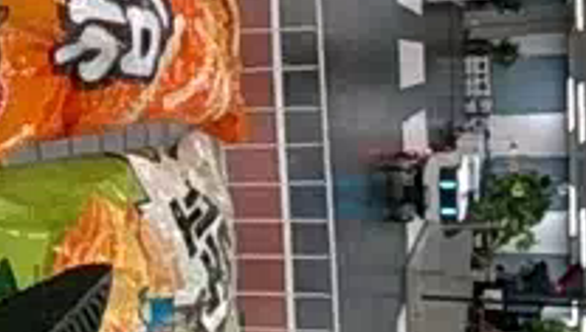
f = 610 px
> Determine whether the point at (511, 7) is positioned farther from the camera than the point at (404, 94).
yes
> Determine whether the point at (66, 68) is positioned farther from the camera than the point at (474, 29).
no
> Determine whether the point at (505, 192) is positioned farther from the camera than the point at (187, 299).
yes
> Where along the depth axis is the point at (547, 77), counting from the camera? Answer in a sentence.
The camera is 9.32 metres from the point at (547, 77).
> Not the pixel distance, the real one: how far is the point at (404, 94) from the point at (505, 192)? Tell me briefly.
Looks like 2.68 metres.
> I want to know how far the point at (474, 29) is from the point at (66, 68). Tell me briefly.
11.16 metres
